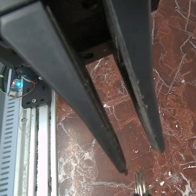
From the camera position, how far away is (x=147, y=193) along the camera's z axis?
85 millimetres

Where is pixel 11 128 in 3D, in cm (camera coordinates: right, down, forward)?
(-20.4, 7.1, 48.1)

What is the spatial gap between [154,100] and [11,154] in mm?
448

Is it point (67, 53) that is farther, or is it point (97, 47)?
point (97, 47)

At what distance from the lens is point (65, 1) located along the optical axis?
0.08m

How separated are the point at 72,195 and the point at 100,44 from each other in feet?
1.14

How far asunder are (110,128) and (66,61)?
0.03 m

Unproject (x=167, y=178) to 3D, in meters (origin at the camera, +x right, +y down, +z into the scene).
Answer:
(0.148, 0.164, 0.336)

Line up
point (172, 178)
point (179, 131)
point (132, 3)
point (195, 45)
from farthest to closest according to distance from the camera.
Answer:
point (195, 45)
point (179, 131)
point (172, 178)
point (132, 3)

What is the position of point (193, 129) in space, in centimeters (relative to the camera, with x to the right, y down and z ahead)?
(23.0, 7.1, 36.3)

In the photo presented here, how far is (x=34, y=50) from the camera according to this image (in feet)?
0.25

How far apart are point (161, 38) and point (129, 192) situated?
41.8 centimetres

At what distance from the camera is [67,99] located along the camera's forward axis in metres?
0.08

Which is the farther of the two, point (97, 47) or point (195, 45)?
point (195, 45)

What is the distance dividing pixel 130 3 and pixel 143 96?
3.9cm

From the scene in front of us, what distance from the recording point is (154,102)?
3.07 inches

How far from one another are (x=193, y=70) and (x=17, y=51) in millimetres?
465

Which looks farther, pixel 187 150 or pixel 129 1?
pixel 187 150

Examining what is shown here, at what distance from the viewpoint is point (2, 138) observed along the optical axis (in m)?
0.47

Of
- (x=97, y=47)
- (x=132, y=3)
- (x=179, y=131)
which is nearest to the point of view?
(x=132, y=3)

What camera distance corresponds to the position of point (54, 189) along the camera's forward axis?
392 millimetres

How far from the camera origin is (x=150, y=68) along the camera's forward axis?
7.6 centimetres

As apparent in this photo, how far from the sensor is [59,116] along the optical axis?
0.47 meters
